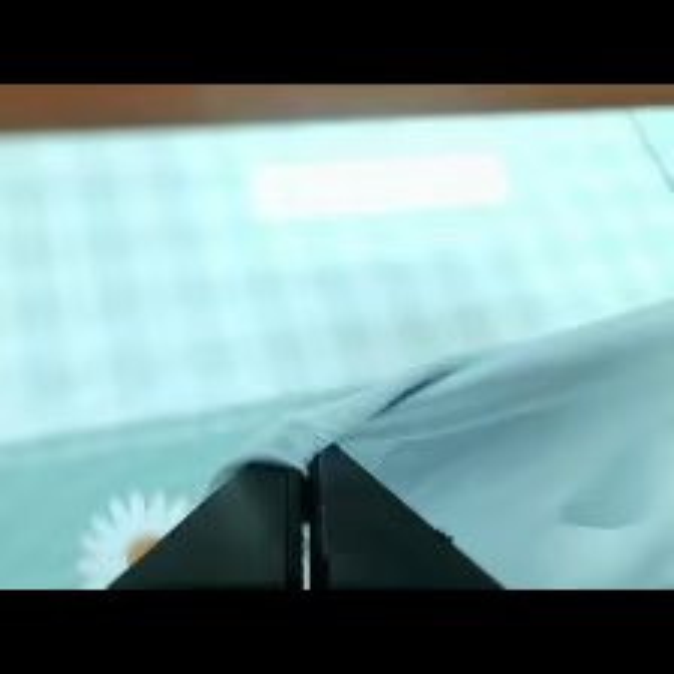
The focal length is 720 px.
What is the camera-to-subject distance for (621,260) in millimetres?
937

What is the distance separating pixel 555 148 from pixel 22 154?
2.263ft

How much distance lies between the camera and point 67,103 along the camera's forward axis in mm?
846

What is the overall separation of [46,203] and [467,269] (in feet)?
1.601

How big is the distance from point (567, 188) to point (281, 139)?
391 mm

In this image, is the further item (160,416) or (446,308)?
(446,308)

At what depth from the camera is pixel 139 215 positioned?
0.803m

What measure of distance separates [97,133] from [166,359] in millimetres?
302

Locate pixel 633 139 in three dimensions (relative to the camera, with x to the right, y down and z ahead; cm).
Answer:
(46.3, -30.3, 104.6)

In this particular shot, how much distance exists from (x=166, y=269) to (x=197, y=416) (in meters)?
0.175

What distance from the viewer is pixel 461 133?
3.206 ft

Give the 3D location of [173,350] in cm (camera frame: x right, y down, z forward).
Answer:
(-14.3, 0.2, 73.2)

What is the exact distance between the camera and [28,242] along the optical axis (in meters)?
0.754

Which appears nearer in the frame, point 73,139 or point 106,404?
point 106,404

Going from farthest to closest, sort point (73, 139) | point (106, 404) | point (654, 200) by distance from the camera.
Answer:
1. point (654, 200)
2. point (73, 139)
3. point (106, 404)

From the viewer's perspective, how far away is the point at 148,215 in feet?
2.645

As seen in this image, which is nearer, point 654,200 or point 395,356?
point 395,356

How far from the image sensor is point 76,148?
2.697 feet

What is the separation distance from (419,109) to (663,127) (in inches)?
15.30

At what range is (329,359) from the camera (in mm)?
770

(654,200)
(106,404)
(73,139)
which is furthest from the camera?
(654,200)

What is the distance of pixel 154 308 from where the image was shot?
75.1cm

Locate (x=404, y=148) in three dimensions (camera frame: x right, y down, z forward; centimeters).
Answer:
(11.8, -26.1, 94.3)
